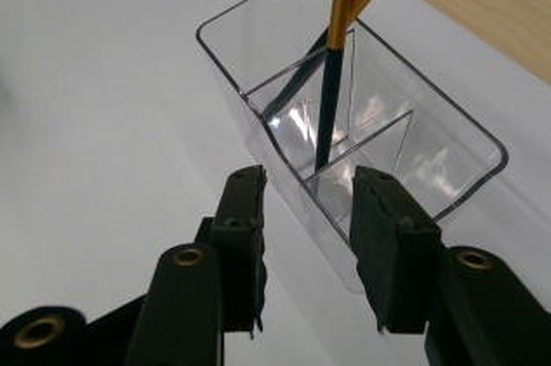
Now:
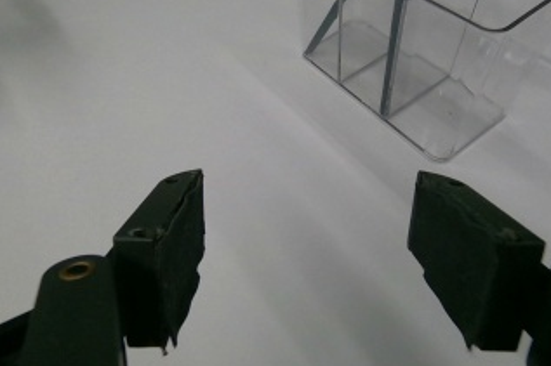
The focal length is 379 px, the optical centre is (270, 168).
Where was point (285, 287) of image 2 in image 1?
out of view
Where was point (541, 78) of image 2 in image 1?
[479, 196]
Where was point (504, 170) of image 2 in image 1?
hidden
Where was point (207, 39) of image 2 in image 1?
[156, 109]
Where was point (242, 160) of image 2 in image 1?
hidden
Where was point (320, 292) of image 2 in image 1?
out of view
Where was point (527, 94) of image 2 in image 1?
[460, 215]
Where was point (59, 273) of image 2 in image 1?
on the gripper
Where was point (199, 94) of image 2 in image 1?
[141, 181]
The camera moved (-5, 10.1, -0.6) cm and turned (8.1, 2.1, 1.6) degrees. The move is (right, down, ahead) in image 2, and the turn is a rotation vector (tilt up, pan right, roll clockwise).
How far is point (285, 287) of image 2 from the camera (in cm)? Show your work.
In image 1: out of view, so can't triangulate
Depth by eye ≈ 18.3 cm
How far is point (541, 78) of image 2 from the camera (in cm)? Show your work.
In image 1: (479, 196)
Lens distortion: small
Without the rotation = (479, 196) rotated by (-8.1, -2.1, -1.6) degrees = (466, 244)
Disparity in y = 244 − 78 = 166 px
Pixels from centre = 244 − 168 = 76 px
Depth = (focal length × move down − pixels from centre × move ahead) ÷ disparity = (379 × 10.1 − 76 × (-0.6)) ÷ 166 = (3827.9 − (-45.6)) ÷ 166 = 3873.5 ÷ 166 = 23.3 cm
